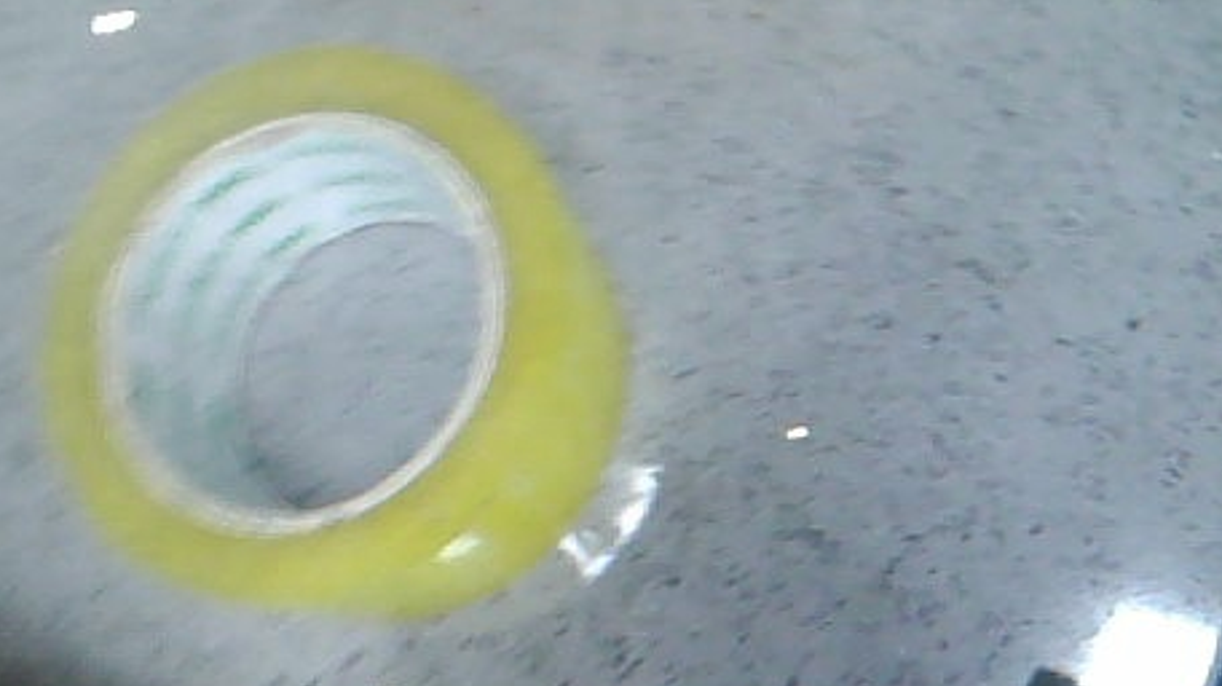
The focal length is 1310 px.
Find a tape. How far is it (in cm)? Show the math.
Position in the image: (298, 148)
Edges: (52, 304), (627, 353)
Apparent size = √((627 - 52)² + (353 - 304)²) = 577 px
Physical size ≈ 11.5 cm
Depth = focal length × physical size / apparent size = 1310 × 11.5 / 577 = 26.1 cm
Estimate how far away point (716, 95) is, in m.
0.296
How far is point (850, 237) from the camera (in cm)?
28.4
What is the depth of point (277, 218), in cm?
29.1
